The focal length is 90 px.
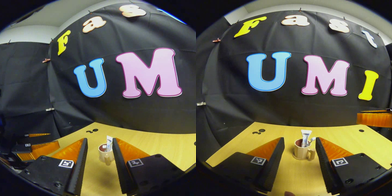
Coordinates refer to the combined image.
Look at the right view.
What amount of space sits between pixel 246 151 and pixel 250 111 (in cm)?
39.7

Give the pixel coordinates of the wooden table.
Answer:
(359,144)

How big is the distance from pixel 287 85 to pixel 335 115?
1.522 ft

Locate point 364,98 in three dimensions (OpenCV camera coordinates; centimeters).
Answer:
(62.1, -0.4, 58.6)

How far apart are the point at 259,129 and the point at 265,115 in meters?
0.143

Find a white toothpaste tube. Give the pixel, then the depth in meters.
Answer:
(306,136), 0.356 meters

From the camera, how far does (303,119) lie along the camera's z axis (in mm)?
684

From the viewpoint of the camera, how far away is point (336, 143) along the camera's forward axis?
1.506 feet

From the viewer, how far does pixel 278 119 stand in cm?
71.0

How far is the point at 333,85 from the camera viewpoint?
0.578m

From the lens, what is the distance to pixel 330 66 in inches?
21.33

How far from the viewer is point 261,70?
0.549 metres

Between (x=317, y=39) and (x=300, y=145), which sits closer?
(x=300, y=145)

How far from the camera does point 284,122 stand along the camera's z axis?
2.347 feet

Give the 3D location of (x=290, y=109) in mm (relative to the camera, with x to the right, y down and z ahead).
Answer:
(-25, 95, 656)

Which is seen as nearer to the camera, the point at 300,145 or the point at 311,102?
the point at 300,145

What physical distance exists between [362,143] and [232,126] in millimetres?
1106

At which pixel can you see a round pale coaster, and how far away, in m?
(297, 158), 0.345 m

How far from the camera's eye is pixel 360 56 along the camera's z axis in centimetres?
48.7

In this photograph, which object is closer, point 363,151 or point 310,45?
point 363,151
